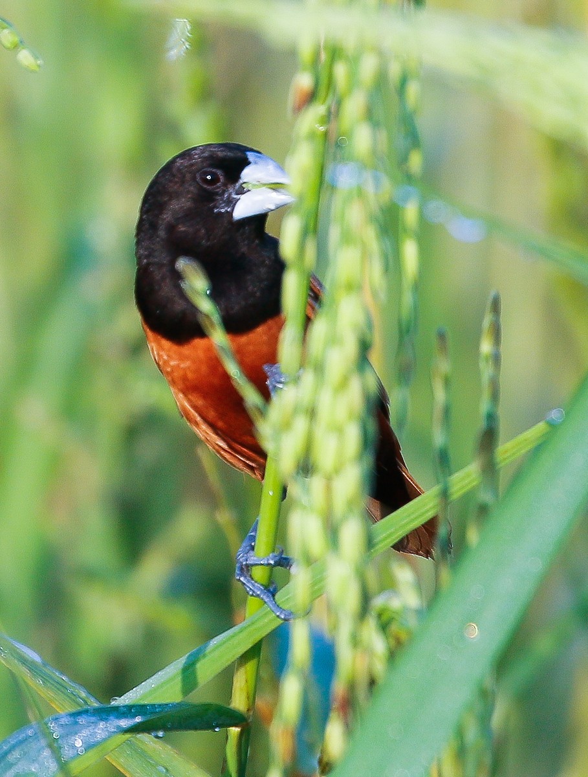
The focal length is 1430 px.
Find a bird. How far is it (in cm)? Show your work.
Position in the image: (251, 318)
Edges: (174, 158), (290, 613)
Size in the image = sqrt((290 - 174)^2 + (613 - 158)^2) = 470 px
Actual size ≈ 9.6 cm
Distance from the camera = focal length * actual size / size in the image = 1430 * 9.6 / 470 = 29.2 cm
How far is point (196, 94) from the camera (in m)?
0.272
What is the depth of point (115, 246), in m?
0.328
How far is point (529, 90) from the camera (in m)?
0.141
